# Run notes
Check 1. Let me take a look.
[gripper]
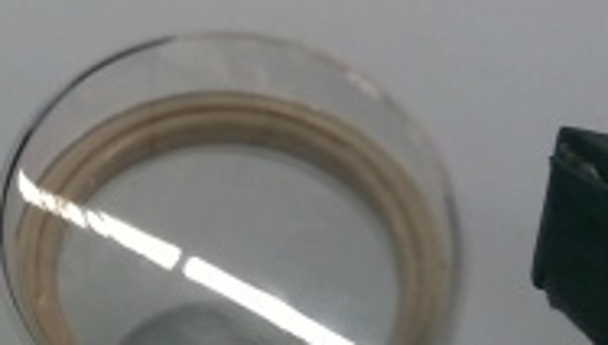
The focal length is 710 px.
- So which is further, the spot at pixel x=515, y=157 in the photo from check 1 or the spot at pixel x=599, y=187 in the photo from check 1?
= spot at pixel x=515, y=157 in the photo from check 1
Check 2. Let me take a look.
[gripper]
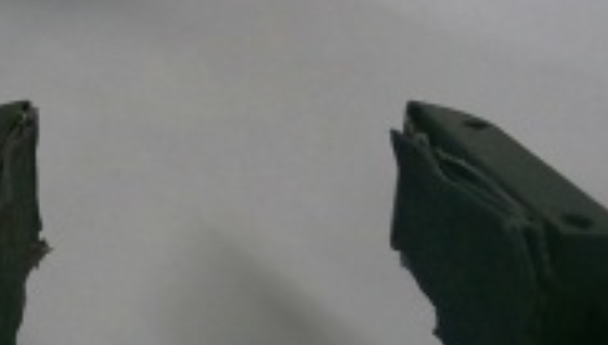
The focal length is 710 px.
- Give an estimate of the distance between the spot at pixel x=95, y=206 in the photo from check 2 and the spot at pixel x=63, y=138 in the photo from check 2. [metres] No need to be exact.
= 0.02
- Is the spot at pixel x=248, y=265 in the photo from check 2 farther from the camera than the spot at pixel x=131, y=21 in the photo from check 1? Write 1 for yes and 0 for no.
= 0
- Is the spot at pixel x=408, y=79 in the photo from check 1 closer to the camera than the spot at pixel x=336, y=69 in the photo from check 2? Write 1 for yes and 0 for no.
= 0
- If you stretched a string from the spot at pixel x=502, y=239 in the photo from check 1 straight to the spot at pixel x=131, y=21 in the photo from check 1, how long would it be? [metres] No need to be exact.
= 0.17
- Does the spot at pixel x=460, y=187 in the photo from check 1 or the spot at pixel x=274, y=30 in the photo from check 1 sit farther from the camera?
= spot at pixel x=274, y=30 in the photo from check 1
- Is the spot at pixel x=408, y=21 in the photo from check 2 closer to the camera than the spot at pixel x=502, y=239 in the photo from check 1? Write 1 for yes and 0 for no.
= 1
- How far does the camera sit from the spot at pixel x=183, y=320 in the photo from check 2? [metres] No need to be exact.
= 0.13
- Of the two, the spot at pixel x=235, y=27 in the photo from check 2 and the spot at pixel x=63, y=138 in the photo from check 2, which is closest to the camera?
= spot at pixel x=63, y=138 in the photo from check 2
